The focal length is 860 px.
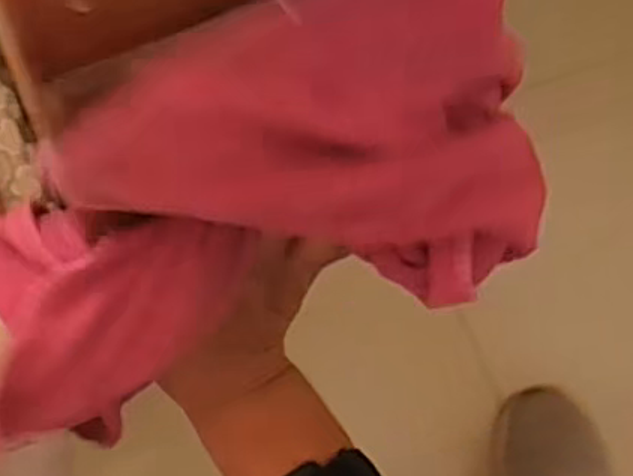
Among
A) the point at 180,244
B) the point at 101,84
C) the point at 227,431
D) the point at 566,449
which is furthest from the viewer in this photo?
the point at 566,449

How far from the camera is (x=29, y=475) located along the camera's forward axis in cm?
47.1

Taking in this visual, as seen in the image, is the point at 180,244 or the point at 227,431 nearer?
the point at 180,244

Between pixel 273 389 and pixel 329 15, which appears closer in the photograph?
pixel 329 15

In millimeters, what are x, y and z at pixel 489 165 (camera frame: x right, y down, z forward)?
(56, -23, 303)

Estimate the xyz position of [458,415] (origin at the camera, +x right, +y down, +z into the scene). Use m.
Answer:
(0.132, 0.169, 0.840)

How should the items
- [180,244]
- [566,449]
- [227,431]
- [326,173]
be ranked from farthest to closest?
[566,449] > [227,431] > [180,244] > [326,173]

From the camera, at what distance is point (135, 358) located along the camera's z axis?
1.043 ft

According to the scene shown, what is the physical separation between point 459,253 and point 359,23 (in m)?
0.102

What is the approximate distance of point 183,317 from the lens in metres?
0.311

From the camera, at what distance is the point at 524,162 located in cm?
31.5

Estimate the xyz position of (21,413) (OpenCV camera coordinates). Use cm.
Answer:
(-11.4, 6.8, 31.6)

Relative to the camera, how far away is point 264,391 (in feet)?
1.321

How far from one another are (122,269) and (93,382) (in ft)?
0.172

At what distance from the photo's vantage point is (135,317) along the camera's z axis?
1.008ft

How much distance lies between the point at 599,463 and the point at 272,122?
588 millimetres

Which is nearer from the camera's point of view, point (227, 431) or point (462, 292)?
point (462, 292)

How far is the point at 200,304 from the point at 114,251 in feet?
0.123

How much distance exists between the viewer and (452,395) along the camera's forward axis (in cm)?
85.7

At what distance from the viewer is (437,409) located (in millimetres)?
865

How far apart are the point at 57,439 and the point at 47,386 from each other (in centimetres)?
18.0

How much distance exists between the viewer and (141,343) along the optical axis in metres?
0.315

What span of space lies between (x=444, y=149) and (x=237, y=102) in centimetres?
8.5
